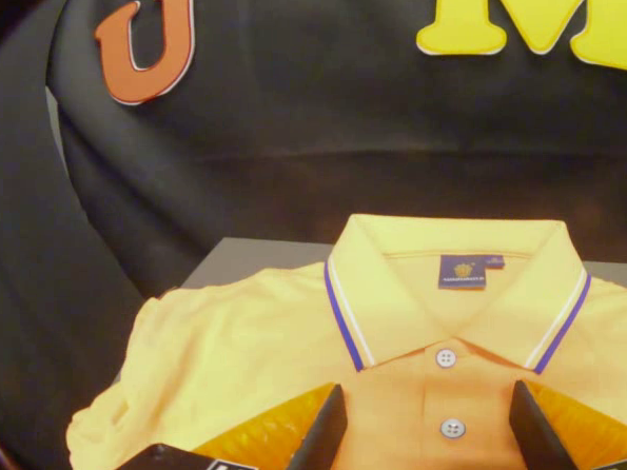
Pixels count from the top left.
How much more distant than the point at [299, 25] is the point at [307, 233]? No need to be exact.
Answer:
About 267 mm.
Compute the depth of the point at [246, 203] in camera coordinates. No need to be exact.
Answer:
Looks like 635 mm.
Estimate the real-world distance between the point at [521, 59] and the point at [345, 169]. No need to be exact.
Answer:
They're about 323 mm apart.
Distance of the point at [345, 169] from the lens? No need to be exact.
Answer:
Looks like 531 mm.
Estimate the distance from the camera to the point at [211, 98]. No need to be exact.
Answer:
497 mm.
